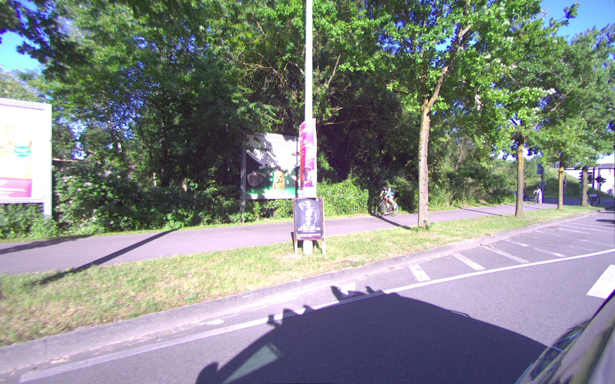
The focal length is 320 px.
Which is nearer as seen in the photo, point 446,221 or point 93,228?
point 93,228

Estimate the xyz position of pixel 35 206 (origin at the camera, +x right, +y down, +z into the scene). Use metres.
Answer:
(-7.90, 0.52, 9.36)

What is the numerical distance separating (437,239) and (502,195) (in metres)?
27.0

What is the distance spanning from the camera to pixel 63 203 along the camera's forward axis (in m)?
9.89

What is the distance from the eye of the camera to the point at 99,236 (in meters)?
7.97

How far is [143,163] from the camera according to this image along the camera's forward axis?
16476 millimetres

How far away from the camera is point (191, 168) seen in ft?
47.1

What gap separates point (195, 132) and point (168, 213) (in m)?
2.96

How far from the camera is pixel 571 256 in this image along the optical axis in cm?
724

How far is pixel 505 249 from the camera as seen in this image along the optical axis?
315 inches

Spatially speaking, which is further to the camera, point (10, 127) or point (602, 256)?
point (10, 127)

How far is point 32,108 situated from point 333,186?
1210cm

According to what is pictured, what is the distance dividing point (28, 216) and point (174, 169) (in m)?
5.15

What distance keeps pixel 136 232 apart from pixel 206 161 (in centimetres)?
599

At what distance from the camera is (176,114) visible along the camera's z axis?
1287 centimetres

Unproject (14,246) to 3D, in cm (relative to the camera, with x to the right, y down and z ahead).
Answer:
(-601, 118, 661)

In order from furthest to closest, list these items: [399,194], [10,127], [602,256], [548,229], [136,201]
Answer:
[399,194] > [548,229] > [136,201] > [10,127] > [602,256]

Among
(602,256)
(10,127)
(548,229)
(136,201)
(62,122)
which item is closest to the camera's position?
(602,256)

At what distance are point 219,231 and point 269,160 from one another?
5.60 m

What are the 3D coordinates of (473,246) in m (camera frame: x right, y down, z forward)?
(4.60, 1.51, 8.57)

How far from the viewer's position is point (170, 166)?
1332 centimetres

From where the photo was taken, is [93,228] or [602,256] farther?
[93,228]

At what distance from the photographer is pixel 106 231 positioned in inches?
387
